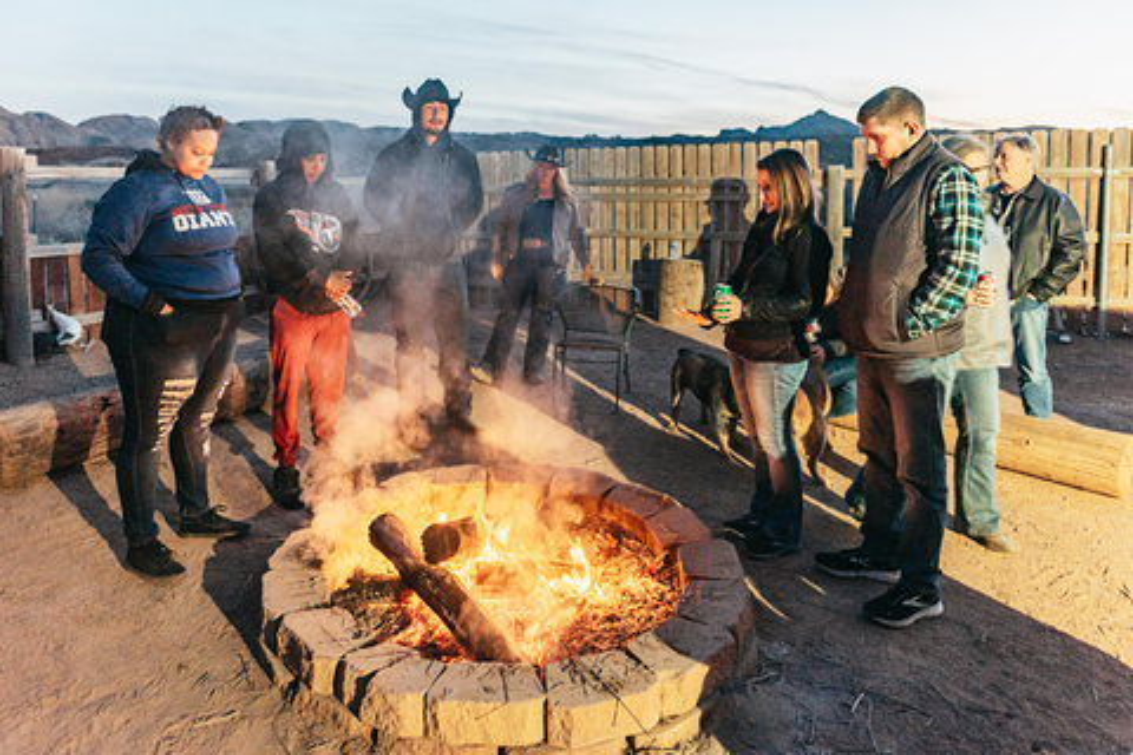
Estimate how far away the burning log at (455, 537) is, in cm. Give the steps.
Edge pixels: (421, 546), (482, 533)
True span ≈ 29.5 cm
Span in pixels = √((482 − 421)² + (546 − 533)²) = 62 px
Focal length ≈ 840 px
Distance from the camera = focal length × true span / span in pixels = 840 × 29.5 / 62 = 399.7 cm
